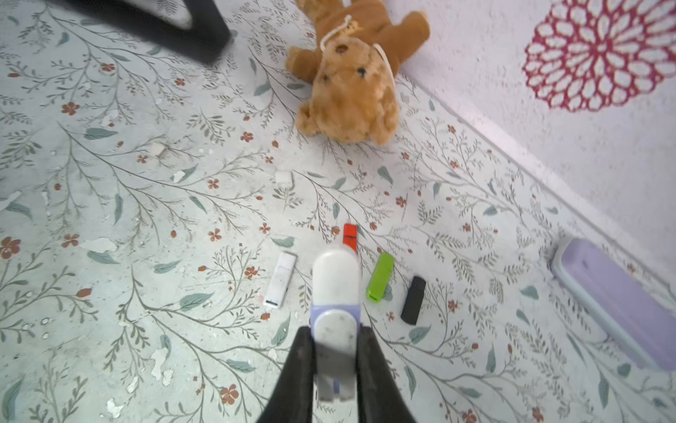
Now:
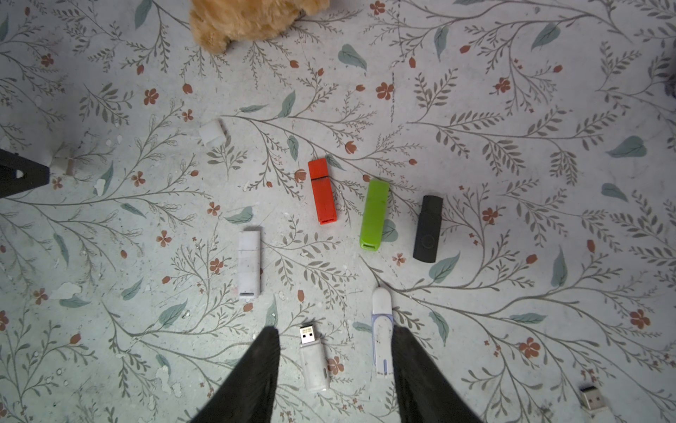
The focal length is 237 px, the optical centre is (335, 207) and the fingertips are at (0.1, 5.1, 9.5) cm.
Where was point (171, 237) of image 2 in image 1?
[222, 236]
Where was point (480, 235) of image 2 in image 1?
[445, 317]
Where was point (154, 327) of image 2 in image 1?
[172, 306]
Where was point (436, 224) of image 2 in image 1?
[420, 298]
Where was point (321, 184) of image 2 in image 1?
[350, 242]
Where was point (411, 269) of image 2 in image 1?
[397, 326]
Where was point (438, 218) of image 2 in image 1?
[422, 294]
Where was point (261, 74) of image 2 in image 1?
[327, 158]
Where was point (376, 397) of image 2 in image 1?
out of view
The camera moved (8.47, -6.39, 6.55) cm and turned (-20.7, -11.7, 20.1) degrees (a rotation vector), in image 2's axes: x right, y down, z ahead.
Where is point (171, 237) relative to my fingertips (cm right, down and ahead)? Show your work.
In image 1: (222, 236)
Lens distortion: small
With the camera's turn undone = (222, 236) rotated by (20.7, 11.7, -20.1) degrees = (278, 178)
Disparity in x = 278 - 171 = 107 px
Pixels from centre = 278 - 335 = -57 px
Depth = (focal length · move right - pixels from centre · move ahead) / disparity = (237 · 8.47 - (-57) · 6.55) / 107 = (2007.39 - (-373.35)) / 107 = 2380.74 / 107 = 22.2 cm
Right of the camera ≈ -15.4 cm
Down from the camera ≈ 2.6 cm
Offset = (right, down, depth) - fingertips = (-15.4, 2.6, 22.2) - (0.1, 5.1, 9.5) = (-15.5, -2.5, 12.7) cm
Would the fingertips close on that exact spot? no
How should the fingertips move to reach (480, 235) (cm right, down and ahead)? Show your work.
In image 1: (445, 317)
Lens distortion: small, but non-square pixels can throw off triangulation
Depth ≈ 20.9 cm
Right of the camera = (x - centre x) · depth / focal length = (480 - 335) · 20.9 / 237 = 12.8 cm
Down from the camera = (y - centre y) · depth / focal length = (235 - 207) · 20.9 / 237 = 2.5 cm
Offset = (right, down, depth) - fingertips = (12.8, 2.5, 20.9) - (0.1, 5.1, 9.5) = (12.7, -2.6, 11.4) cm
Would the fingertips close on that exact spot? no
